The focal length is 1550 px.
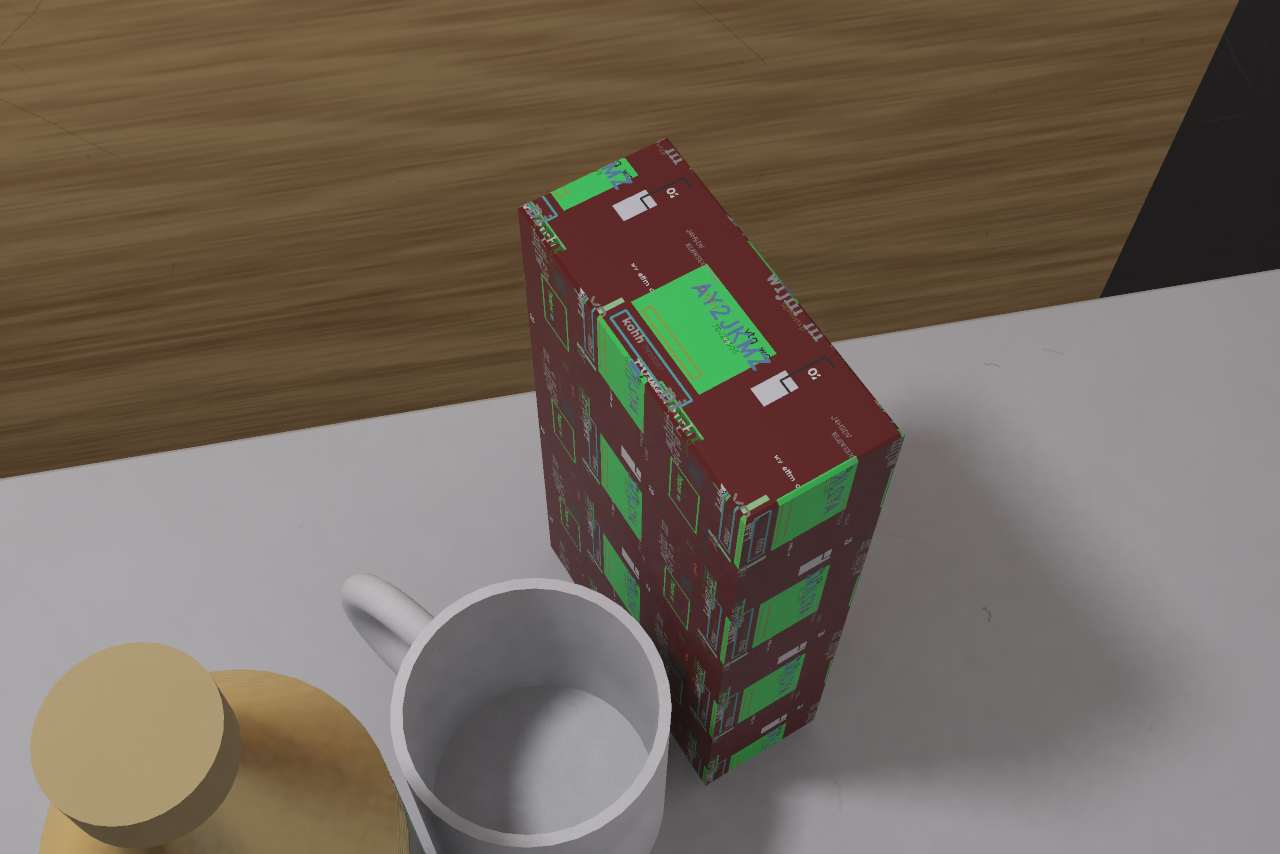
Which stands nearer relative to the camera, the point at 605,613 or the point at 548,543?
the point at 605,613

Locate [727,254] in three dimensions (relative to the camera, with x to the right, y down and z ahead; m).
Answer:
(0.019, -0.037, 0.330)

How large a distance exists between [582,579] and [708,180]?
0.300 m

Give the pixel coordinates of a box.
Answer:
[699,447]

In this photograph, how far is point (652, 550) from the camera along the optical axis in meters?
0.374

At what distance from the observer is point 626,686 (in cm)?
43.2

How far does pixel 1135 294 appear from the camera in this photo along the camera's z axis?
0.537 m

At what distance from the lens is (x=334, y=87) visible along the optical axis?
2.023ft

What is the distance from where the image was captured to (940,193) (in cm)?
76.1

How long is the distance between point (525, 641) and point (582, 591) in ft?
0.129

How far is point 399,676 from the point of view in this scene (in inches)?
15.23

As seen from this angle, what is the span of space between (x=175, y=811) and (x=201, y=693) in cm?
1.9

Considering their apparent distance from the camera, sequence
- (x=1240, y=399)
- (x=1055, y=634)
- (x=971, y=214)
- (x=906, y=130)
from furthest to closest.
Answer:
(x=971, y=214) > (x=906, y=130) > (x=1240, y=399) > (x=1055, y=634)

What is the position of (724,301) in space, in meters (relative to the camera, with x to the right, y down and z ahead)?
(0.018, -0.026, 0.324)

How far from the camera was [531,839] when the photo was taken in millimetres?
367

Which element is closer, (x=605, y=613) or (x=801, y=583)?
(x=801, y=583)

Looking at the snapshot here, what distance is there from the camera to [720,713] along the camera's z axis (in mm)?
396

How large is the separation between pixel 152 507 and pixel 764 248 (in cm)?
37.1
